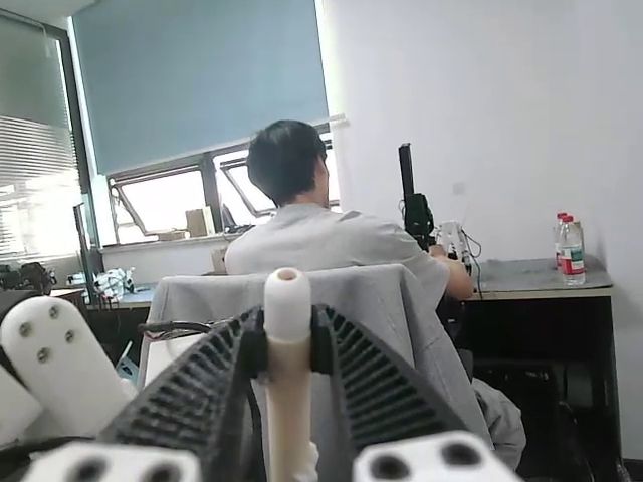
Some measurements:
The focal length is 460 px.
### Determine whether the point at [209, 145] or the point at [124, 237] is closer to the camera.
The point at [209, 145]

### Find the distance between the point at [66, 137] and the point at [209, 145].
Approx. 3.7 ft

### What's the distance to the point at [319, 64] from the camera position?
Approx. 6.6 ft

